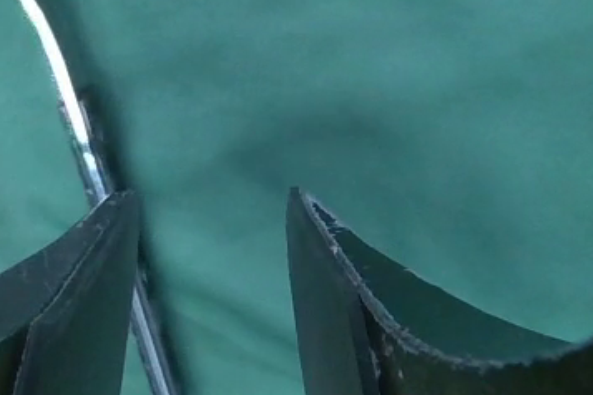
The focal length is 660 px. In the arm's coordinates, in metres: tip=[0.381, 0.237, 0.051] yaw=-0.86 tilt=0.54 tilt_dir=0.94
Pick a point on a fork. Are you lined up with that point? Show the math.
Fork: at (29, 16)
Where the gripper would land: (228, 148)
Error right in the image ≈ -0.052 m
Error up in the image ≈ 0.036 m
Image right, in the arm's axes = (cos(yaw), sin(yaw)) = (cos(-0.86), sin(-0.86)) = (0.652, -0.758)
Image up, in the arm's axes = (-sin(yaw), cos(yaw)) = (0.758, 0.652)
Move = error right · image right + error up · image up = -0.052 · (0.652, -0.758) + 0.036 · (0.758, 0.652) = (-0.007, 0.063) m
Target = tip + move = (0.381, 0.237) + (-0.007, 0.063) = (0.374, 0.300) m
Distance to move = √((-0.007)² + 0.063²) = 0.063 m
Lined up (within 0.02 m)? 0.063 ≥ 0.02, so no
